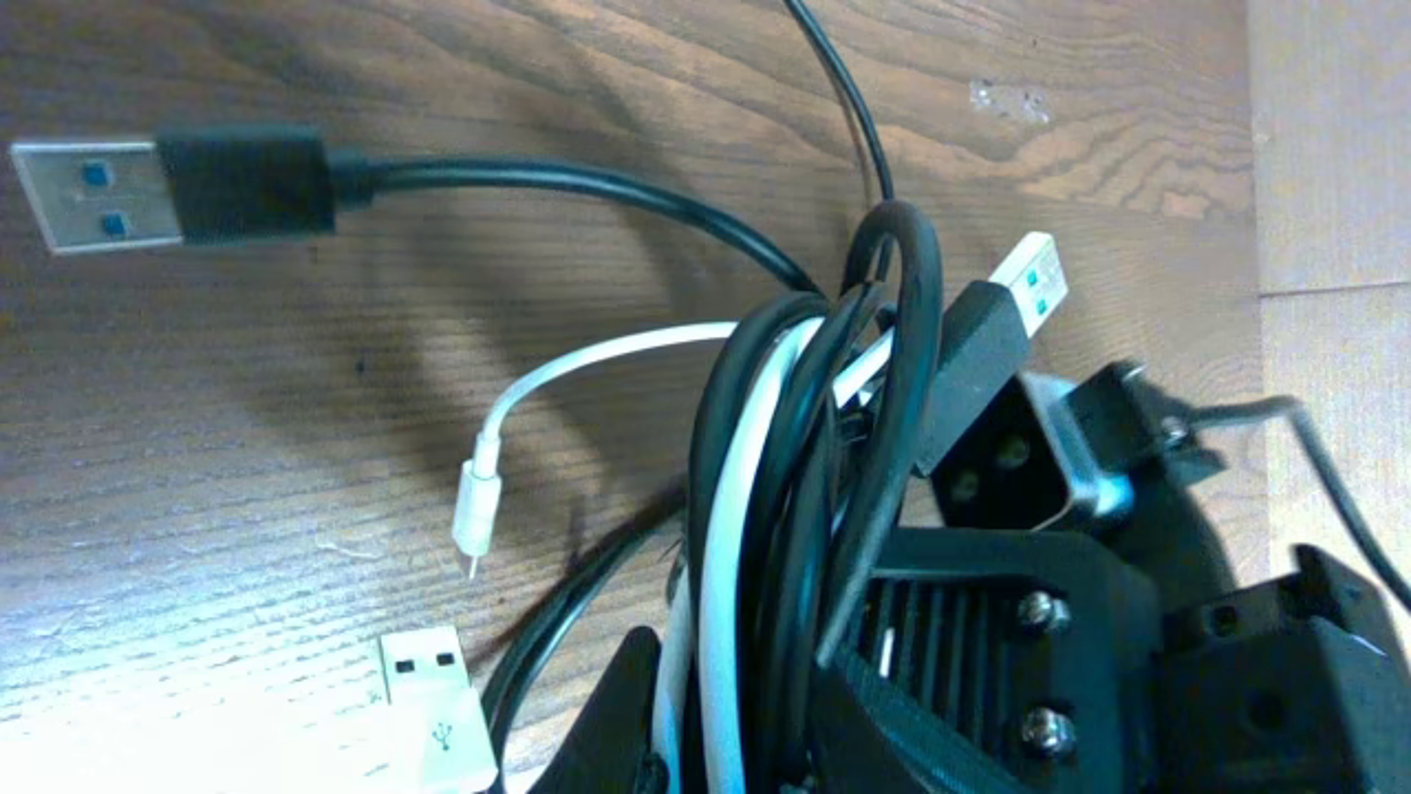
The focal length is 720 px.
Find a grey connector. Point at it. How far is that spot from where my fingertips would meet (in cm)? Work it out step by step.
Where the fingertips would meet: at (705, 652), depth ≈ 9.5 cm
Grey connector: at (95, 179), depth ≈ 13.3 cm
Ahead = object depth - fingertip depth = 13.3 - 9.5 = 3.8 cm
Right of the fingertips ≈ -11.5 cm
Down from the fingertips ≈ -7.5 cm
Total distance = sqrt(ahead^2 + right^2 + down^2) = sqrt(3.8^2 + (-11.5)^2 + (-7.5)^2) = 14.2 cm
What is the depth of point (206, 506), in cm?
14.6
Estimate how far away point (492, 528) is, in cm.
18.7
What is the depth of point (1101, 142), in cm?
45.2
